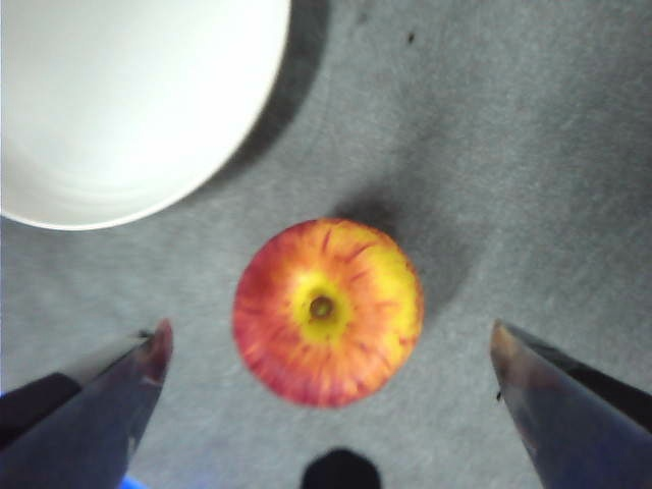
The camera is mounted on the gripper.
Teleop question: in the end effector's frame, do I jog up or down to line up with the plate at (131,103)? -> up
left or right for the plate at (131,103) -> left
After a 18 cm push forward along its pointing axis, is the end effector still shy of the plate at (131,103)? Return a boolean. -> false
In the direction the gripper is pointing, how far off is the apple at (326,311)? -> 2 cm
